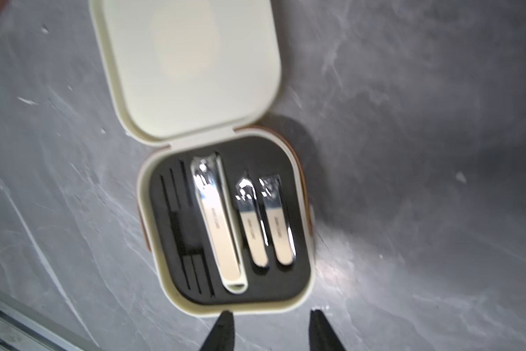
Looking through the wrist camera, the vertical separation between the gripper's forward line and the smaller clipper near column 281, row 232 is 0.6 centimeters up.
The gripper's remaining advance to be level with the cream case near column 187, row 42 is 10.5 centimeters.
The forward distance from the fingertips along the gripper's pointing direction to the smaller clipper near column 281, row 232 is 5.2 centimeters.
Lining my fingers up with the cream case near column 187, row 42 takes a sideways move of 4.6 centimeters left.
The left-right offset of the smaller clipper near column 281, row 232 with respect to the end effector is 1.1 centimeters right.
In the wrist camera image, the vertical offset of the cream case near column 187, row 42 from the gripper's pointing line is 9.9 centimeters up.
